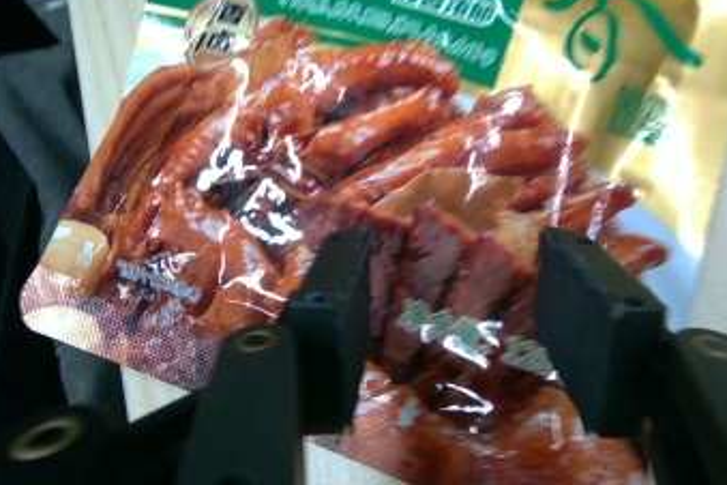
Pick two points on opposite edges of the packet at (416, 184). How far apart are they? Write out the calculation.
Physical span: about 15.8 cm
Endpoints: (118, 111), (701, 254)
Span in pixels = sqrt((701 - 118)^2 + (254 - 111)^2) = 600 px
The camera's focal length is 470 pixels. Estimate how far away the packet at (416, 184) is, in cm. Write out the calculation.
Depth = focal length * physical span / span in pixels = 470 * 15.8 / 600 = 12.4 cm
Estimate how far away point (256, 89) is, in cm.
12.2
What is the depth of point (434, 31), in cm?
12.0
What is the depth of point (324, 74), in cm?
12.1
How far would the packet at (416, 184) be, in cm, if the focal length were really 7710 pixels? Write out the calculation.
Depth = focal length * physical span / span in pixels = 7710 * 15.8 / 600 = 203.0 cm
